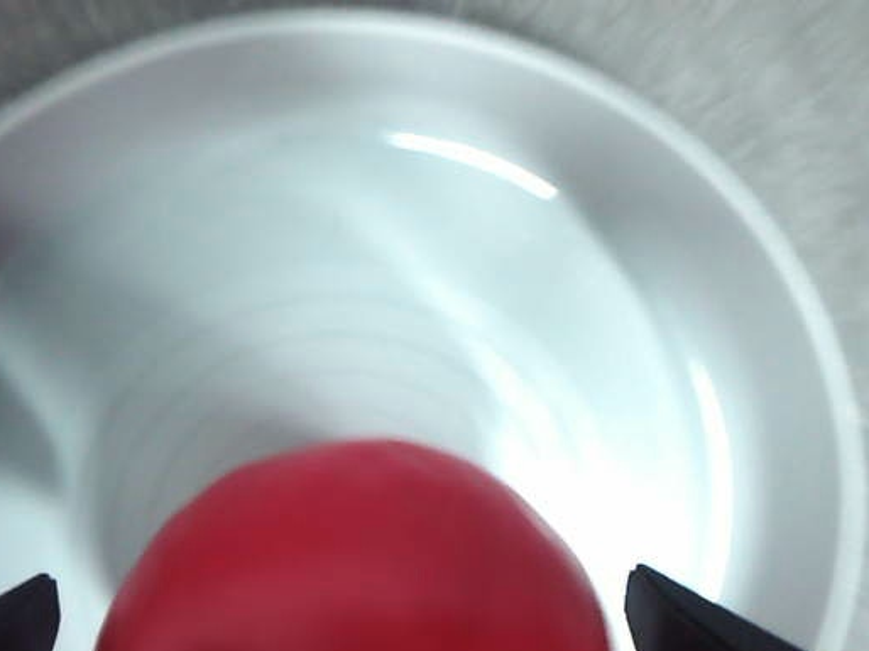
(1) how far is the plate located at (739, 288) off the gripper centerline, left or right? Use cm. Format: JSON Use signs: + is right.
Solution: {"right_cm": 6.7}
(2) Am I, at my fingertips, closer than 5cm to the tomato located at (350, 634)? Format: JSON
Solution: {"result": true}
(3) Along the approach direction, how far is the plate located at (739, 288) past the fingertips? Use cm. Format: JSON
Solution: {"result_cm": 2.6}
